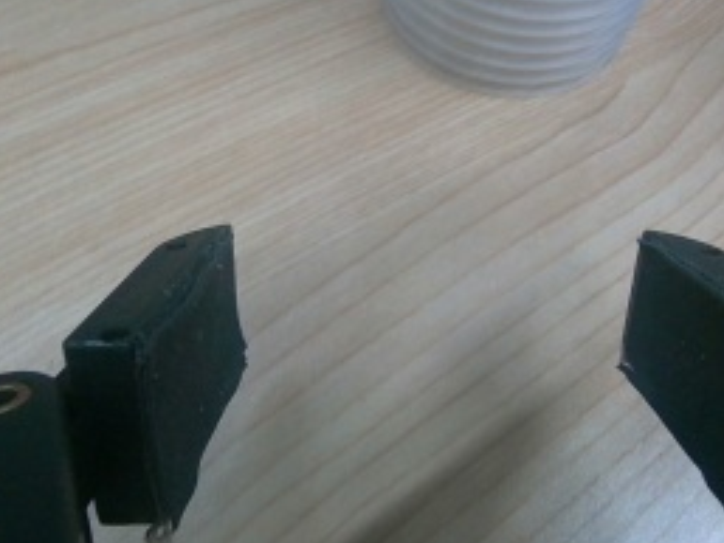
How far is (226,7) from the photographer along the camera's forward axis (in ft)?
0.56

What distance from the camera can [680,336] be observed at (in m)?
0.09

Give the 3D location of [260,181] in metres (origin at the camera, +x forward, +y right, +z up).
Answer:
(0.143, -0.024, 0.021)

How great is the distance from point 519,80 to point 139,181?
0.10 metres

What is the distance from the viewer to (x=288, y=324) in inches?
4.99

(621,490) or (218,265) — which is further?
(621,490)

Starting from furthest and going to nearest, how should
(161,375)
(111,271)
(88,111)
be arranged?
(88,111), (111,271), (161,375)

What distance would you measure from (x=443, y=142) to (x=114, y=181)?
7.9 centimetres

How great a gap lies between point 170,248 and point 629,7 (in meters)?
0.13

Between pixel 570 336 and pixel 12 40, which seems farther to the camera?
pixel 12 40

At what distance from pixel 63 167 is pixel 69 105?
0.02 meters

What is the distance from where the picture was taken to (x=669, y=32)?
0.561 ft

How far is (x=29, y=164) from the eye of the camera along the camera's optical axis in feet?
0.47

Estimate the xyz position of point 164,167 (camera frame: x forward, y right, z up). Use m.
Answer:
(0.144, -0.046, 0.025)

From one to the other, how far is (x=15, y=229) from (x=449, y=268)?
9.6cm

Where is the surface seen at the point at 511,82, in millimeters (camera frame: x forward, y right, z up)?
(153, 38, 48)

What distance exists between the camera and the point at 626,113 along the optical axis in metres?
0.16

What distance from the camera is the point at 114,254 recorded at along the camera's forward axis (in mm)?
133

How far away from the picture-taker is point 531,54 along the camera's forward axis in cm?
14.6

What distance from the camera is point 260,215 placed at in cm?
13.9

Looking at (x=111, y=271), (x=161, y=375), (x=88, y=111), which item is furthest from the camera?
(x=88, y=111)

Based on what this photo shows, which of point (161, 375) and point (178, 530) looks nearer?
point (161, 375)

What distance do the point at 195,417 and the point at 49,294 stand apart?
0.212ft
